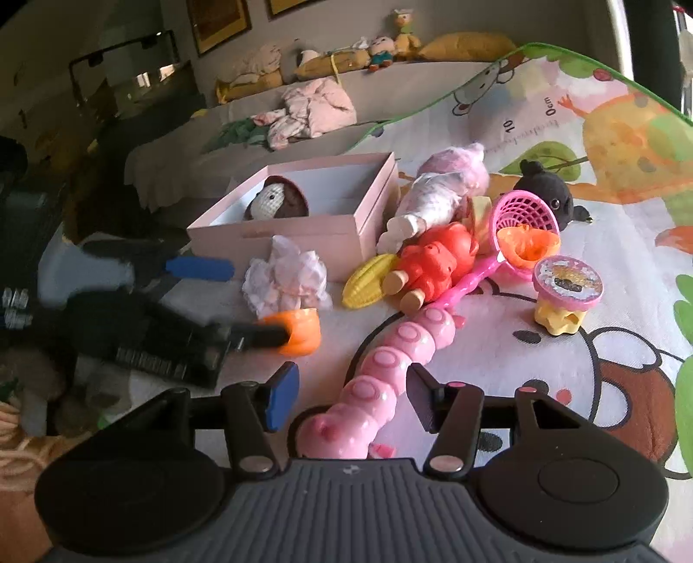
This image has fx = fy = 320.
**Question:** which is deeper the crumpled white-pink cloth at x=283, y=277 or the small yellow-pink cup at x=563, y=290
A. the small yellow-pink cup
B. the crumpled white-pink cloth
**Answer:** B. the crumpled white-pink cloth

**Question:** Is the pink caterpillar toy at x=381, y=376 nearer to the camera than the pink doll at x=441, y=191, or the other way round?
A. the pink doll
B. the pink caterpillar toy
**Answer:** B. the pink caterpillar toy

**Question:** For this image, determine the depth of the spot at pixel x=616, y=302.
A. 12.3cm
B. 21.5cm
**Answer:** B. 21.5cm

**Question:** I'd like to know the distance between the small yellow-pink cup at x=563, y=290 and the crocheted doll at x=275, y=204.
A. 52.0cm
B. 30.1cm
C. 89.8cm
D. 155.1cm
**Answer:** B. 30.1cm

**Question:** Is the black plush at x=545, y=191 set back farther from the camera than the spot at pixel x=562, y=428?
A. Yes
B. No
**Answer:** A. Yes

